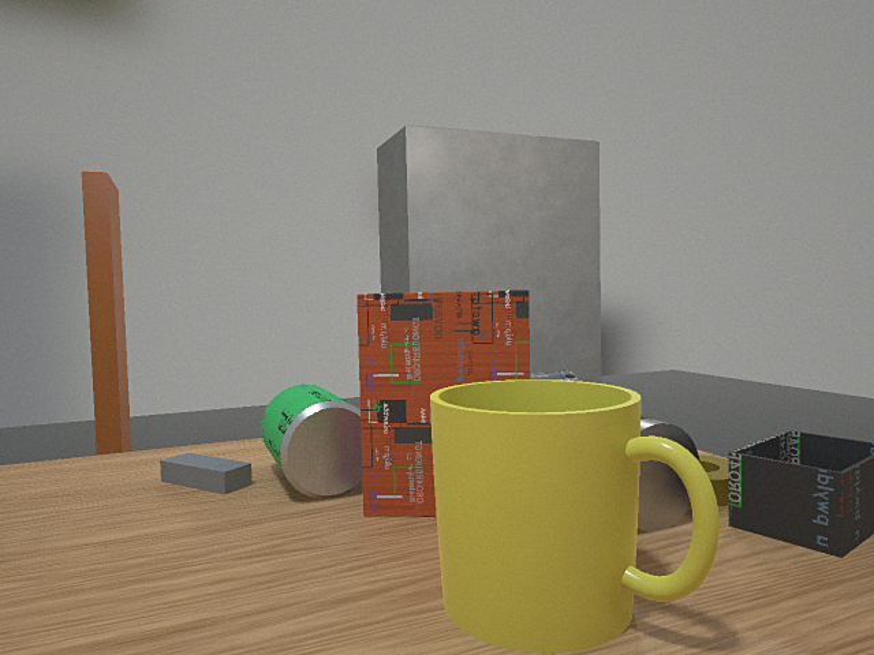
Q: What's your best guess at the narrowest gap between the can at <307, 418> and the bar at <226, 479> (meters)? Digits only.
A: 0.017
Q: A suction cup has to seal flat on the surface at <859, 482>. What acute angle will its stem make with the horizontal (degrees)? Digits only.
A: 0
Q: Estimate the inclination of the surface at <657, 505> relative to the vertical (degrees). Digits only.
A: 0
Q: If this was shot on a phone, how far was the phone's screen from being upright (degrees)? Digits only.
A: 3
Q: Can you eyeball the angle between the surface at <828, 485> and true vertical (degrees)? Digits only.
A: 0
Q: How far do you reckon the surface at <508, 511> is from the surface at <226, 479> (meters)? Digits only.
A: 0.299
